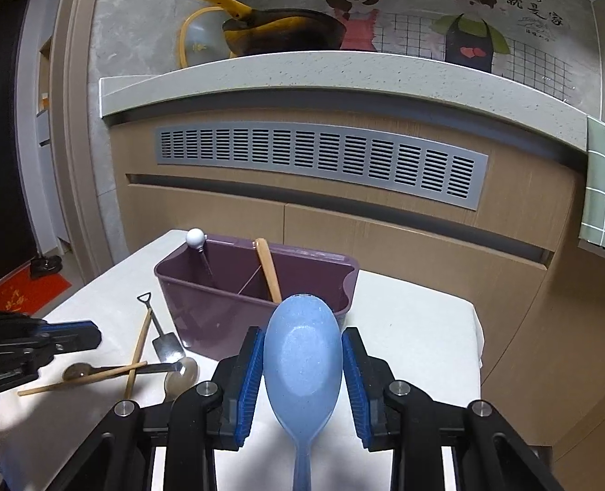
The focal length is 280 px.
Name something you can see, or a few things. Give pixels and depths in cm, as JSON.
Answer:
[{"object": "grey vent grille", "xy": [319, 161], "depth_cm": 39.8}, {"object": "blue spoon", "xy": [303, 364], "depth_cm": 10.5}, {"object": "white-knobbed utensil", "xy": [196, 239], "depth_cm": 28.4}, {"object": "wooden utensil", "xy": [269, 268], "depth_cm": 27.1}, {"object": "dark pan", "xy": [287, 31], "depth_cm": 48.3}, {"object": "purple divided utensil holder", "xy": [232, 300], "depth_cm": 22.2}]

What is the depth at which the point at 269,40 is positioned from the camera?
506 millimetres

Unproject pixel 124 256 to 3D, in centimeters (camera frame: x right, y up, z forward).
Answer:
(-51.1, -2.3, 69.1)

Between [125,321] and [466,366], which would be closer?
[466,366]

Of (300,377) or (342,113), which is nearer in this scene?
(300,377)

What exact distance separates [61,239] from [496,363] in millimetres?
2235

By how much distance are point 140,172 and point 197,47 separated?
1.535 ft

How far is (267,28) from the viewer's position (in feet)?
1.55

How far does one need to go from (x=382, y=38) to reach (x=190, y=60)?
0.61m

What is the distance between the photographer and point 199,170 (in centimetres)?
49.0

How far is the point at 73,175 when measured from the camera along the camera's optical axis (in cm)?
48.7

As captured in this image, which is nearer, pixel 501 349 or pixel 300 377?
pixel 300 377

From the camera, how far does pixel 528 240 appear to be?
309mm

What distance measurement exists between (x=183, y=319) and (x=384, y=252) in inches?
11.68

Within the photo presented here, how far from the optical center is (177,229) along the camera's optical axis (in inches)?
22.27

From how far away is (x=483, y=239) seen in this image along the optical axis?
348 mm

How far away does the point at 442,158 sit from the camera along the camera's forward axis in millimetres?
326

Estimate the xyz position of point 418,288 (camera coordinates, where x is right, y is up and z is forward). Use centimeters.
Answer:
(18.0, -6.5, 40.4)
